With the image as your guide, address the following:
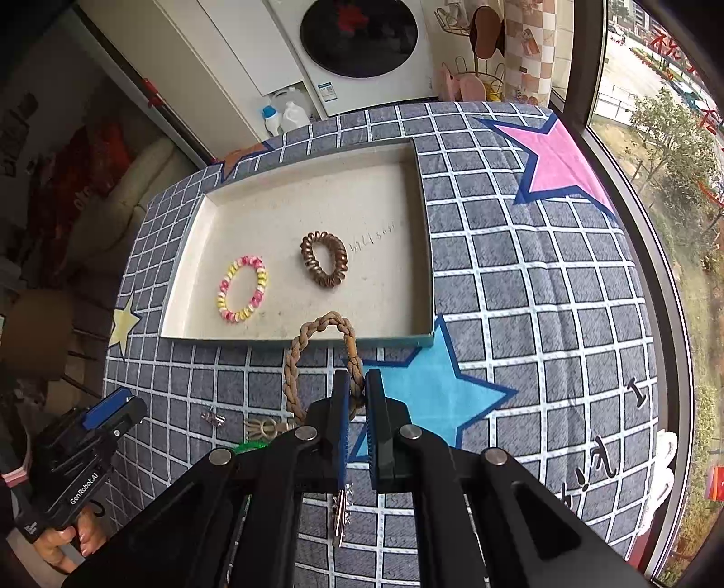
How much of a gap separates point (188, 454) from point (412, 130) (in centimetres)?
47.5

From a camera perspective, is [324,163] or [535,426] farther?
[324,163]

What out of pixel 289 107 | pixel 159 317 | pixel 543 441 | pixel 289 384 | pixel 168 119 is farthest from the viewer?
pixel 289 107

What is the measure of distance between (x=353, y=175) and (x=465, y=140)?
0.477 ft

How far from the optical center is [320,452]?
0.231 feet

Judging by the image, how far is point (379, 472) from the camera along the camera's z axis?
0.06m

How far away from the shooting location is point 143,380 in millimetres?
298

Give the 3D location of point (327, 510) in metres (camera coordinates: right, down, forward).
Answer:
(-0.023, 0.170, 0.190)

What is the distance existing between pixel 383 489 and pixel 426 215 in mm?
200

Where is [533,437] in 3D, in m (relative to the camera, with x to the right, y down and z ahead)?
(0.137, 0.099, 0.164)

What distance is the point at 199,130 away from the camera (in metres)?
0.86

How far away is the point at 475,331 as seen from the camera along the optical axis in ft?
0.68

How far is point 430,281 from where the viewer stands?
20.4 cm

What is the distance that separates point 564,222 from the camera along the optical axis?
0.682ft

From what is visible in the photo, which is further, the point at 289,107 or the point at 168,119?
the point at 289,107

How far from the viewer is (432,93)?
1.04 meters

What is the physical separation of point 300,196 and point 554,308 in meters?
0.29

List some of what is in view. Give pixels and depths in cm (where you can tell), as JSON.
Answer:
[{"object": "spiky silver clip", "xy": [342, 511], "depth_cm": 18.1}, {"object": "brown braided bracelet", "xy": [316, 353]}, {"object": "teal tray", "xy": [423, 253]}]
